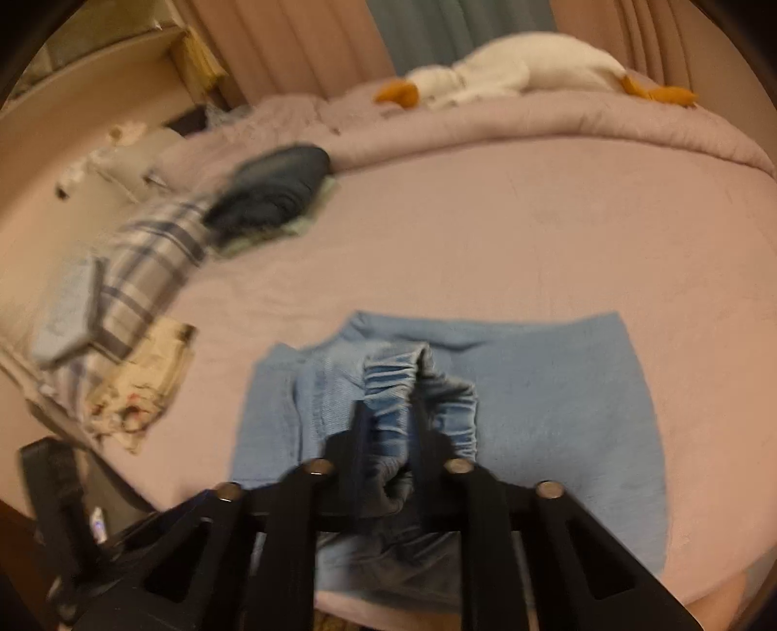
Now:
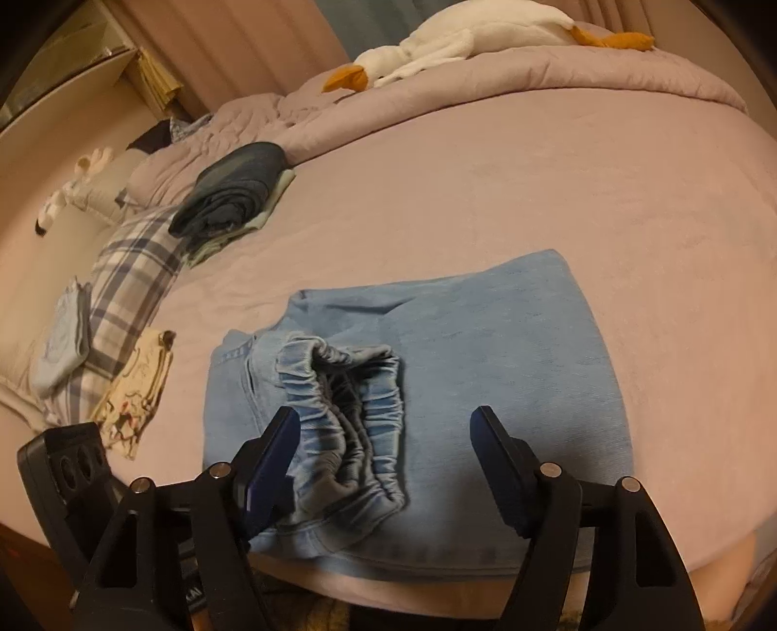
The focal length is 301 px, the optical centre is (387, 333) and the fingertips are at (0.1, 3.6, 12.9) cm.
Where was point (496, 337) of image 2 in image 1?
[568, 389]
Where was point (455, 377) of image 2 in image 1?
[530, 422]
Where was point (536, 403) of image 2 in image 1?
[600, 452]
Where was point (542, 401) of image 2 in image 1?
[605, 451]
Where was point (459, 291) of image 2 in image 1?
[535, 341]
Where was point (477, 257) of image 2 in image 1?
[543, 306]
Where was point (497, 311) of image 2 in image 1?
[569, 365]
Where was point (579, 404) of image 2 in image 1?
[634, 455]
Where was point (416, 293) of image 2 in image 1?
[492, 337]
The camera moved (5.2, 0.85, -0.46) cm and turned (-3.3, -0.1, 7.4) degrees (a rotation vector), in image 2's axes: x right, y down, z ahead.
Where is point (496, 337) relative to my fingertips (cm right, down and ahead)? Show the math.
In image 1: (568, 389)
Lens distortion: too large to triangulate
Depth by eye ~ 16.2 cm
Right of the camera ~ 6.1 cm
Down from the camera ~ 0.2 cm
Offset = (right, down, depth) - fingertips = (6.1, 0.2, 16.2) - (0.1, 3.6, 12.9) = (6.0, -3.4, 3.3) cm
Between the fingers? no
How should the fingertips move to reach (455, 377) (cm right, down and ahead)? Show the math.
In image 1: (530, 422)
Lens distortion: too large to triangulate
Depth by eye ~ 16.4 cm
Right of the camera = (x - centre x) * depth / focal length = (455 - 387) * 16.4 / 301 = 3.7 cm
Down from the camera = (y - centre y) * depth / focal length = (377 - 333) * 16.4 / 301 = 2.4 cm
Offset = (right, down, depth) - fingertips = (3.7, 2.4, 16.4) - (0.1, 3.6, 12.9) = (3.6, -1.2, 3.5) cm
Between the fingers? no
